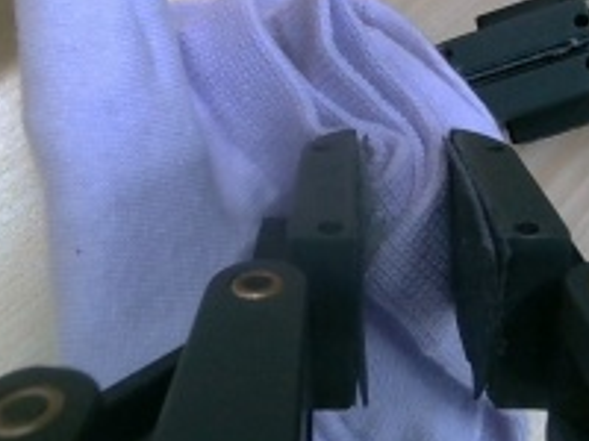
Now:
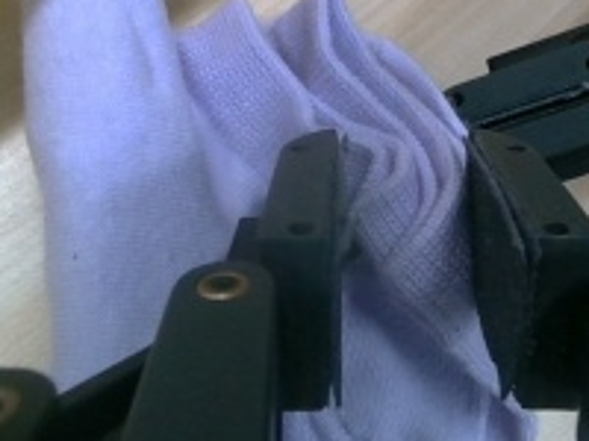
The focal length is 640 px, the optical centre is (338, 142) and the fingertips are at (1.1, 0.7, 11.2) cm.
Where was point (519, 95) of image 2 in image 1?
[508, 51]
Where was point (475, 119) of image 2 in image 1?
[464, 74]
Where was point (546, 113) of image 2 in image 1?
[534, 66]
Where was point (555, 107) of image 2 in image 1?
[543, 61]
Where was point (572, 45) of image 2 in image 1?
[561, 3]
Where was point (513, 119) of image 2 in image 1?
[502, 73]
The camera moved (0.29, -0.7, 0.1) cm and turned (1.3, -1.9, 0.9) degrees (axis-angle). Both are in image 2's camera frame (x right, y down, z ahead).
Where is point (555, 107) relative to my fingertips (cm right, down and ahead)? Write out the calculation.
Match in image 1: (543, 61)
Lens distortion: small
With the camera's turn undone = (543, 61) rotated by (-1.3, 1.9, -0.9) degrees = (565, 71)
Parallax in y = 71 − 107 = -36 px
Pixels from centre = 71 − 142 = -71 px
Depth = (focal length × move down − pixels from centre × move ahead) ÷ parallax = (640 × (-0.7) − (-71) × 0.1) ÷ (-36) = (-448 − (-7.1)) ÷ (-36) = -440.9 ÷ (-36) = 12.2 cm
Right of the camera = (x − centre x) × depth ÷ focal length = (555 − 338) × 12.2 ÷ 640 = 4.1 cm
Down from the camera = (y − centre y) × depth ÷ focal length = (107 − 142) × 12.2 ÷ 640 = -0.7 cm
From the fingertips = (right, down, depth) − fingertips = (4.1, -0.7, 12.2) − (1.1, 0.7, 11.2) = (3.0, -1.4, 1.0) cm
Between the fingers? maybe
